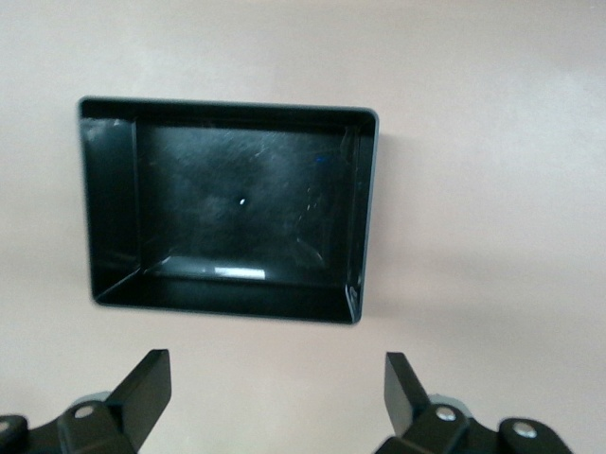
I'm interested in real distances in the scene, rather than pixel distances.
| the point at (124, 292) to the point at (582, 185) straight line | 60.4 centimetres |
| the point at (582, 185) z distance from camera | 46.7 centimetres |
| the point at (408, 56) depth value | 45.2 centimetres |
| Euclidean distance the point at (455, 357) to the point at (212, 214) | 39.9 centimetres |
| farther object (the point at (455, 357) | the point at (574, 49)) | The point at (455, 357) |
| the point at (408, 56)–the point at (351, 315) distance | 32.8 centimetres |
